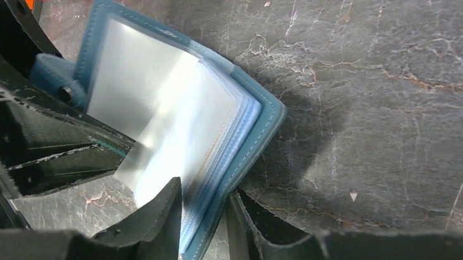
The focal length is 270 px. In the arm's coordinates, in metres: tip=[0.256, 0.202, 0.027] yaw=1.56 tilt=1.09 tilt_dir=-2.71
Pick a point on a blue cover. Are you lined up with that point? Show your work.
Blue cover: at (271, 116)
Spot straight below the gripper: (225, 180)
Error right in the image ≈ 0.047 m
Error up in the image ≈ 0.030 m
Image right, in the arm's axes = (cos(yaw), sin(yaw)) = (cos(1.56), sin(1.56)) = (0.011, 1.000)
Image up, in the arm's axes = (-sin(yaw), cos(yaw)) = (-1.000, 0.011)
Move = error right * image right + error up * image up = 0.047 * (0.011, 1.000) + 0.030 * (-1.000, 0.011) = (-0.029, 0.047) m
Target = tip + move = (0.256, 0.202) + (-0.029, 0.047) = (0.227, 0.249) m
Length of the move = sqrt((-0.029)^2 + 0.047^2) = 0.055 m
Lined up (within 0.02 m)? 0.055 >= 0.02, so no
